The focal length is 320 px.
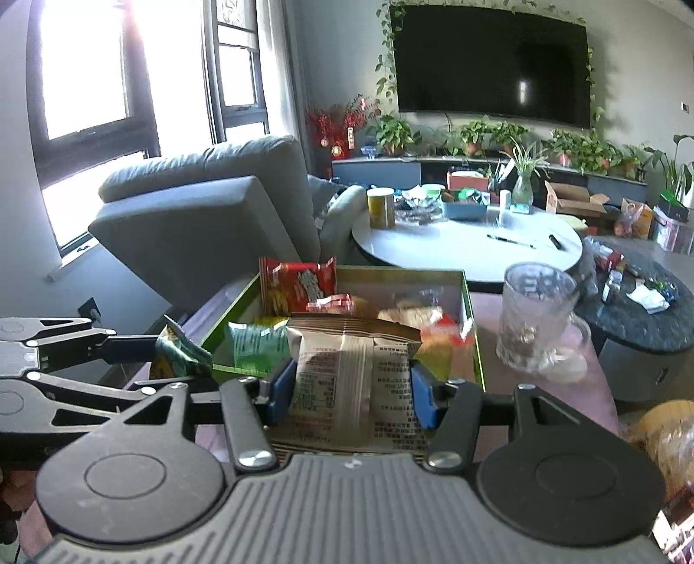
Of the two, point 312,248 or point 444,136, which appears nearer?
point 312,248

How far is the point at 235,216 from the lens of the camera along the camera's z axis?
0.538 metres

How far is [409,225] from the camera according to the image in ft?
3.289

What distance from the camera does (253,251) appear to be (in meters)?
0.627

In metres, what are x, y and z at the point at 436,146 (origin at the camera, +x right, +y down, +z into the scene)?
(0.658, -1.075, 2.235)

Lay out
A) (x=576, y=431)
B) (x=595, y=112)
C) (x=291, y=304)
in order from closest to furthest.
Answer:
(x=576, y=431) → (x=291, y=304) → (x=595, y=112)

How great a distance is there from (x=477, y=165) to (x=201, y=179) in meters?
2.042

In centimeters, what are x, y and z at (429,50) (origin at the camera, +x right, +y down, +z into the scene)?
(58.5, -174.8, 185.2)

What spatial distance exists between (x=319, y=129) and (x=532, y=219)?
1.794m

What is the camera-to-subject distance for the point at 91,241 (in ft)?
3.043

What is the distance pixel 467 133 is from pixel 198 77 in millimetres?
1792

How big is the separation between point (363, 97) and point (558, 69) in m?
1.564

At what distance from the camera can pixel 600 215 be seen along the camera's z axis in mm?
1700

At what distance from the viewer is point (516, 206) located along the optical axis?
1.056 meters

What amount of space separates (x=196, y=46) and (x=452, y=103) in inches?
71.40

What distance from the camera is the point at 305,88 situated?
214.9cm

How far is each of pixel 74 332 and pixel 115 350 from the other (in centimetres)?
3.2

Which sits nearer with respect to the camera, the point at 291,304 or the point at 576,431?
the point at 576,431

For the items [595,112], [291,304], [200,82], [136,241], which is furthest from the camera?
[595,112]

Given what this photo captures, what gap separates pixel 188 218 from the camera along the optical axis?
55.9 cm

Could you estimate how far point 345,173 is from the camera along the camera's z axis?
2.354 meters

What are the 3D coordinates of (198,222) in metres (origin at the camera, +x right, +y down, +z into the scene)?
(-0.292, -0.125, 0.568)

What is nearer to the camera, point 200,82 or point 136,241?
point 136,241
